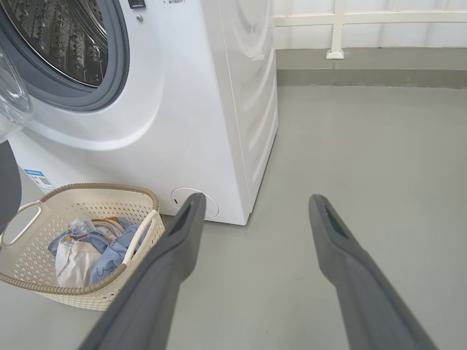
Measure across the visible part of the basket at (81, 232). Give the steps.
Physical size ~ 23.1 cm
Edges: (37, 292), (118, 184)
Size in the image = sqrt((118 - 37)**2 + (292 - 184)**2) = 135 px
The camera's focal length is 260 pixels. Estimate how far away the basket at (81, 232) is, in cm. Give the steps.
Distance = focal length * physical size / size in the image = 260 * 23.1 / 135 = 44.5 cm
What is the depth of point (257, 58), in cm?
54.5
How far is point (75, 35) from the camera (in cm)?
54.1
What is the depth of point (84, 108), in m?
0.48
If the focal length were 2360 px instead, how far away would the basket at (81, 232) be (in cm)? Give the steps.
Distance = focal length * physical size / size in the image = 2360 * 23.1 / 135 = 403.8 cm
